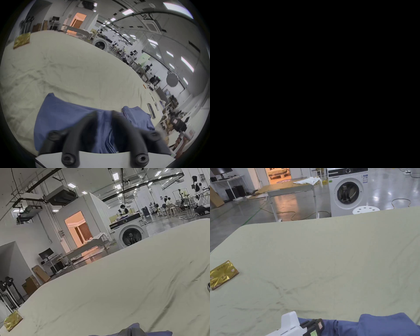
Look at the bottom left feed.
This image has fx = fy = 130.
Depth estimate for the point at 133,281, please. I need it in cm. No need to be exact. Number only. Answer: 51
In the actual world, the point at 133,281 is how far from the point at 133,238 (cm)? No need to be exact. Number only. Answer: 195
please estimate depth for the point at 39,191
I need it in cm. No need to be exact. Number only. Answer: 636
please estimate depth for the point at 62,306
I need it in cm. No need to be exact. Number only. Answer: 62
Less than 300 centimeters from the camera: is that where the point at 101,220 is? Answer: Nope.
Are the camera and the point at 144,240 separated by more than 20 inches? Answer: Yep.
